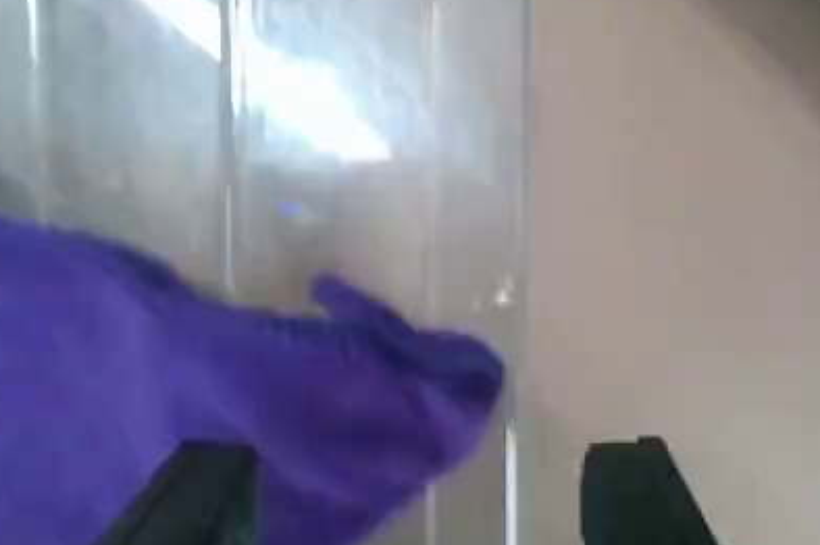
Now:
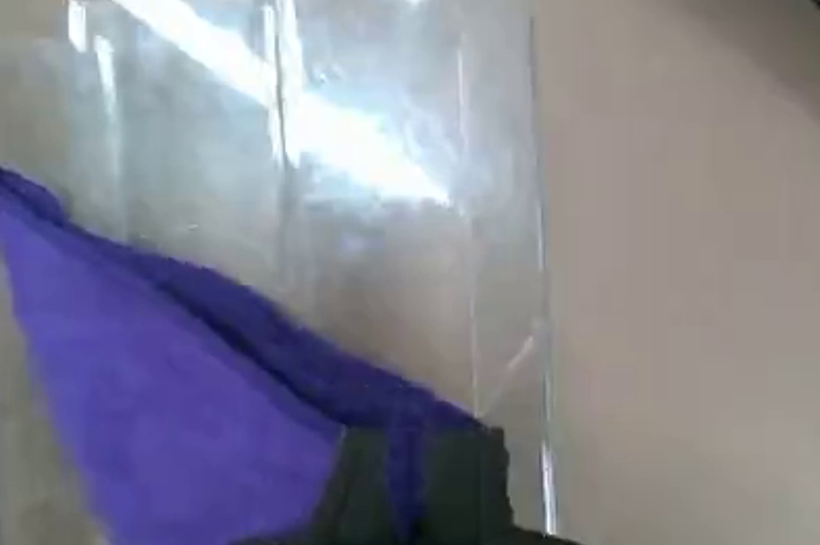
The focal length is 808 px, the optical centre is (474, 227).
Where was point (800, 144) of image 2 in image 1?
[790, 137]
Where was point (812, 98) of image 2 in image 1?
[806, 89]
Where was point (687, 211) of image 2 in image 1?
[666, 200]
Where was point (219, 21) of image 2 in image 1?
out of view
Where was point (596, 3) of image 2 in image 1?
out of view
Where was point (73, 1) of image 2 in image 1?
out of view
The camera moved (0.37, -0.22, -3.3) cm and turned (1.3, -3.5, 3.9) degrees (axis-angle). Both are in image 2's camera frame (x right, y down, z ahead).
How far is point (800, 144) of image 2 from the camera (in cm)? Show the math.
Match in image 1: (790, 137)
Lens distortion: small
Corrected for the turn = (790, 137) rotated by (-1.3, 3.5, -3.9) degrees = (841, 130)
Shift in x = 841 - 800 = 41 px
Pixels from centre = 841 - 474 = 367 px
Depth = (focal length * move right - pixels from centre * move ahead) / shift = (808 * 0.37 - 367 * (-3.3)) / 41 = (298.96 - (-1211.1)) / 41 = 1510.06 / 41 = 36.8 cm
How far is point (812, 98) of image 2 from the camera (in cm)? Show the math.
Match in image 1: (806, 89)
Lens distortion: small
Corrected for the turn = (806, 89) rotated by (-1.3, 3.5, -3.9) degrees = (854, 80)
Shift in x = 854 - 812 = 42 px
Pixels from centre = 854 - 474 = 380 px
Depth = (focal length * move right - pixels from centre * move ahead) / shift = (808 * 0.37 - 380 * (-3.3)) / 42 = (298.96 - (-1254)) / 42 = 1552.96 / 42 = 37.0 cm
